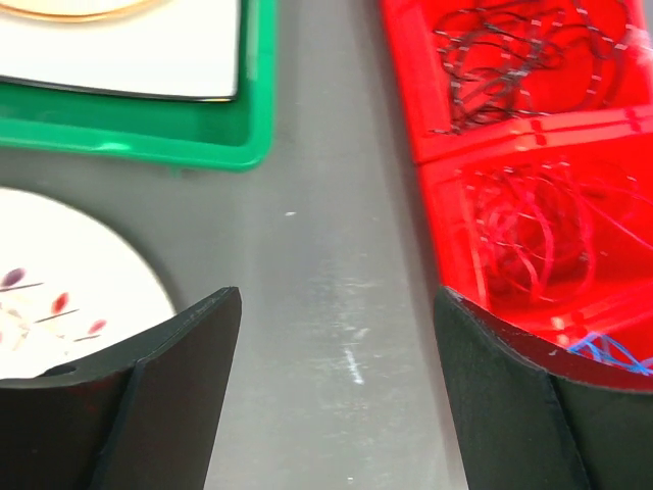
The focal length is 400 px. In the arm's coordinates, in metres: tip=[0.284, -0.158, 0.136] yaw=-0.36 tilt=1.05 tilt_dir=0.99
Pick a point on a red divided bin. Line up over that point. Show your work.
Red divided bin: at (610, 157)
Where the gripper would land: (273, 298)
Error right in the image ≈ 0.245 m
Error up in the image ≈ 0.105 m
Image right, in the arm's axes = (cos(yaw), sin(yaw)) = (cos(-0.36), sin(-0.36)) = (0.936, -0.352)
Image up, in the arm's axes = (-sin(yaw), cos(yaw)) = (0.352, 0.936)
Move = error right × image right + error up × image up = 0.245 × (0.936, -0.352) + 0.105 × (0.352, 0.936) = (0.266, 0.012) m
Target = tip + move = (0.284, -0.158) + (0.266, 0.012) = (0.550, -0.146) m
Length of the move = √(0.266² + 0.012²) = 0.266 m
Already lined up (within 0.02 m)? 0.266 ≥ 0.02, so no
